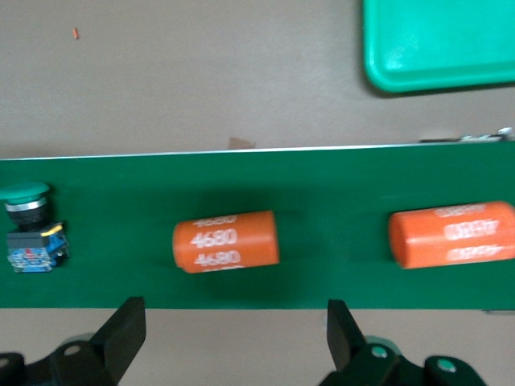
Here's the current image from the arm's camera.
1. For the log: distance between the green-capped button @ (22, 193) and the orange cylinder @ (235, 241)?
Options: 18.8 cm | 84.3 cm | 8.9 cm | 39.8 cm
18.8 cm
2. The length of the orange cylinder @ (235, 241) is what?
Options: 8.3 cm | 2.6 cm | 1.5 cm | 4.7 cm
8.3 cm
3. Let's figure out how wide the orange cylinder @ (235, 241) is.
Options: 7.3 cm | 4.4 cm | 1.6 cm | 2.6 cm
4.4 cm
